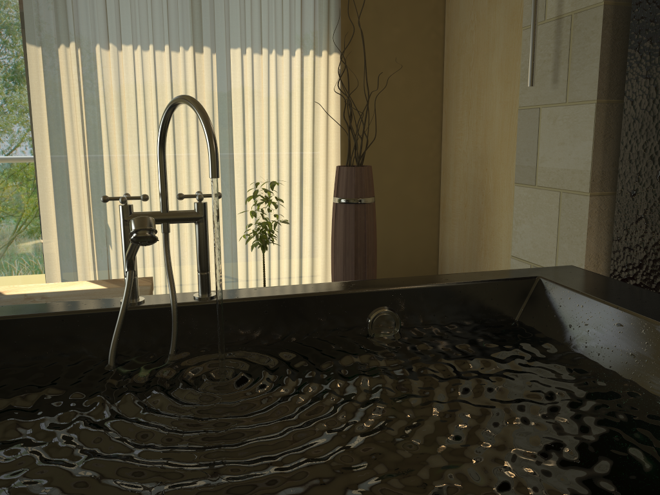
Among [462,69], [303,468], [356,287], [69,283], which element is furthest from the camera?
[462,69]

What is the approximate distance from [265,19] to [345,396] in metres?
2.77

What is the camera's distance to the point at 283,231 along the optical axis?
3556 mm

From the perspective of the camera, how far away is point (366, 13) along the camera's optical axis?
3.51m

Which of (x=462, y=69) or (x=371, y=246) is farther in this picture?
(x=462, y=69)

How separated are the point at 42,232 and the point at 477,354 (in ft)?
9.07

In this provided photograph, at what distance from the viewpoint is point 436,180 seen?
12.5ft

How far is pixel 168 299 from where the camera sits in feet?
4.39

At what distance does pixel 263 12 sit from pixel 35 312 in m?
2.57

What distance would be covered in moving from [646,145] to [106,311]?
158 cm

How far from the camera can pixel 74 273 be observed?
10.8 ft

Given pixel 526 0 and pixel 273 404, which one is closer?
pixel 273 404

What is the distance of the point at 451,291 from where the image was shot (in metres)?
1.47

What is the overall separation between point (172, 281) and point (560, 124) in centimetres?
152

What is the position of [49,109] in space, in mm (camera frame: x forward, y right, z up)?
(3135, -1536, 707)

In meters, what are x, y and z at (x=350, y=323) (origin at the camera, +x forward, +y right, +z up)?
(1.42, 0.05, -0.21)

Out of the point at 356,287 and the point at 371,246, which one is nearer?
the point at 356,287

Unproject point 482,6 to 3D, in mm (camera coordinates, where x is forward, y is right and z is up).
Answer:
(3189, 851, 1298)

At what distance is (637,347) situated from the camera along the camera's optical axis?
117cm

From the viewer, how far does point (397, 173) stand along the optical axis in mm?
3733

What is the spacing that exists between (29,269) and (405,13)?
2.78m

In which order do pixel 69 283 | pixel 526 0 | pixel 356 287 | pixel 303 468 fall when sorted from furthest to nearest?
1. pixel 69 283
2. pixel 526 0
3. pixel 356 287
4. pixel 303 468

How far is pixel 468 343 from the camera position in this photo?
4.45 ft
